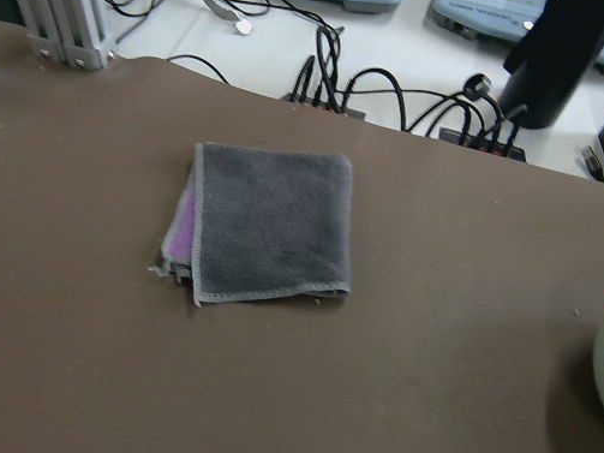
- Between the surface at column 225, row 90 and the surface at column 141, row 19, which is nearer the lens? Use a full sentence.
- Looking at the surface at column 141, row 19 and the surface at column 225, row 90, what sits nearer the lens is the surface at column 225, row 90.
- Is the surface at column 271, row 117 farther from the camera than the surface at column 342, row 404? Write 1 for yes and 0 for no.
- 1
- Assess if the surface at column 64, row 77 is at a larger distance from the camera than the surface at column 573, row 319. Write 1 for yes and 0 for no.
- 1
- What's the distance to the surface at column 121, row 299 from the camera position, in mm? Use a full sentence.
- The surface at column 121, row 299 has a depth from the camera of 382 millimeters.
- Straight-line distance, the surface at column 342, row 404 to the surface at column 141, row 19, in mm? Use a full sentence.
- Measured in 3D, the distance from the surface at column 342, row 404 to the surface at column 141, row 19 is 574 millimeters.
